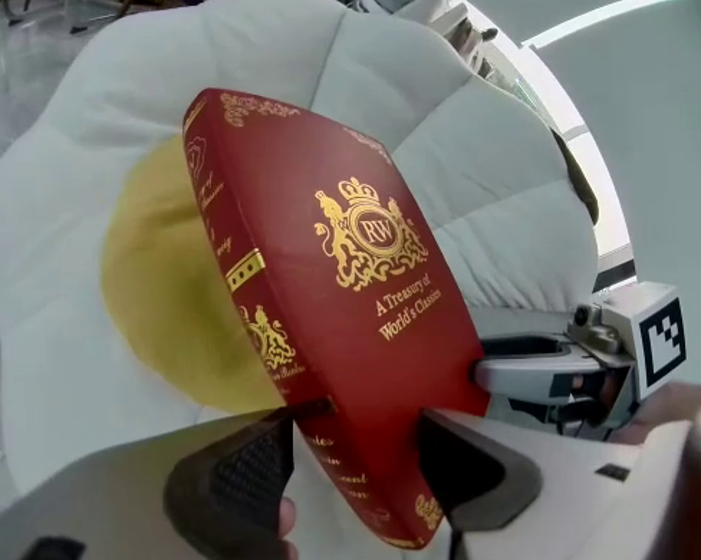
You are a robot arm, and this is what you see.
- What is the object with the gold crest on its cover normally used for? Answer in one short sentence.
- It is normally used for reading.
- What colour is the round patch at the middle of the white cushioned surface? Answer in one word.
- Yellow
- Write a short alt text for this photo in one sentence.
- A hardback book with gold decoration is held by grippers above a white, petal-shaped cushion.
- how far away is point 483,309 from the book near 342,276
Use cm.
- Approx. 32.8 centimetres.
